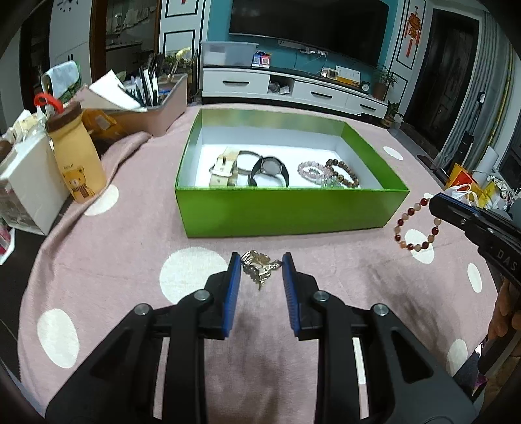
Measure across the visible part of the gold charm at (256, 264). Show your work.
Real span ≈ 2.1 cm
Edge pixels: (244, 253), (270, 276)
Span in the image = √((270 − 244)² + (276 − 253)²) = 35 px
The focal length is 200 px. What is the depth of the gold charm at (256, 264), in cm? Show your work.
Depth = focal length × real span ÷ span in the image = 200 × 2.1 ÷ 35 = 12.0 cm
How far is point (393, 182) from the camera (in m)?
0.235
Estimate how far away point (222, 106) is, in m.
0.481
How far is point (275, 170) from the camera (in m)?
0.287
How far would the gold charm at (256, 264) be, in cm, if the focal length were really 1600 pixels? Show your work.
Depth = focal length × real span ÷ span in the image = 1600 × 2.1 ÷ 35 = 96.0 cm
